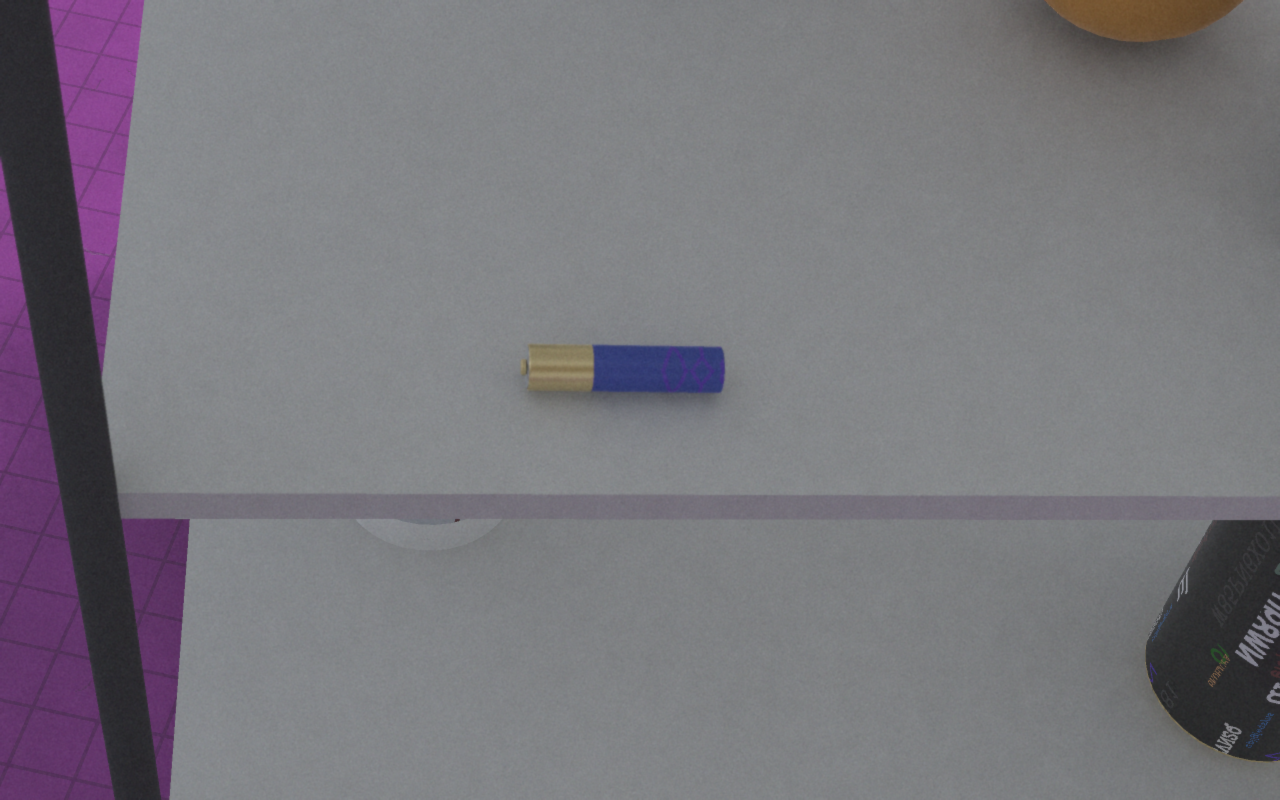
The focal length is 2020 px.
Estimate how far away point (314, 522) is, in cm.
68.3
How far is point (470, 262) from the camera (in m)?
0.474
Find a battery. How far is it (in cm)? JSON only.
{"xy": [624, 368], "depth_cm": 44.7}
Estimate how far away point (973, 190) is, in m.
0.510
